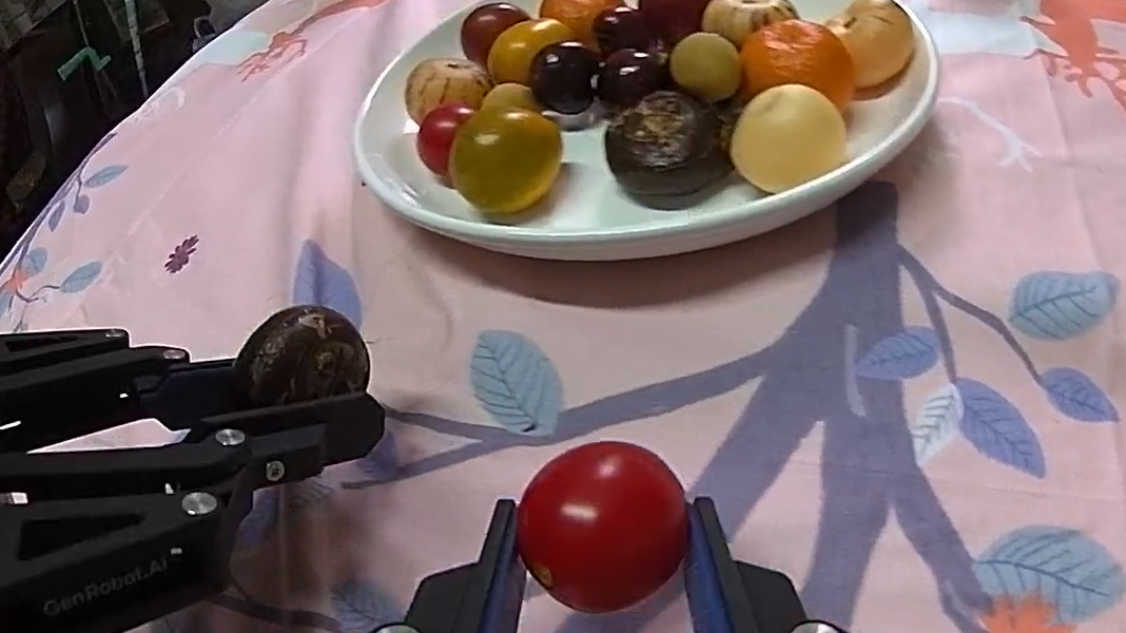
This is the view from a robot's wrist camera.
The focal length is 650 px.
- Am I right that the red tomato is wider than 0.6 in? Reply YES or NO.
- YES
